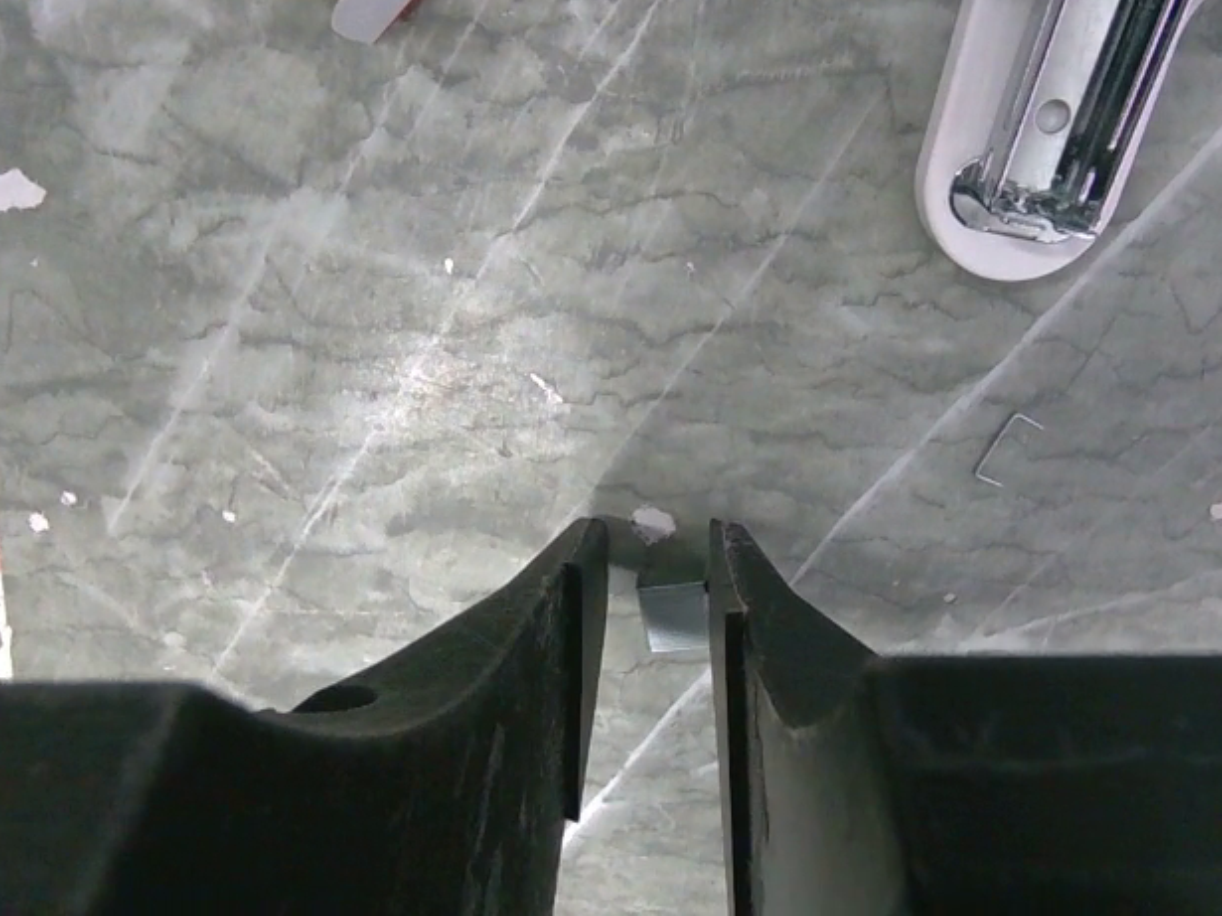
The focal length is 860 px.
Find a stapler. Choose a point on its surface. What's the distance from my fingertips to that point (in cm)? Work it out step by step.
Where the fingertips would meet: at (655, 543), depth ≈ 14.9 cm
Stapler: at (1068, 26), depth ≈ 10.6 cm
Forward = object depth − fingertip depth = 10.6 − 14.9 = -4.3 cm
Right of the fingertips ≈ 5.3 cm
Down from the fingertips ≈ -6.9 cm
Straight-line distance = √(forward² + right² + down²) = √((-4.3)² + 5.3² + (-6.9)²) = 9.7 cm
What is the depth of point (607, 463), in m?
0.15
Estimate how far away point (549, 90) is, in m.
0.12
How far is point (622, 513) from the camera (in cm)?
15.1
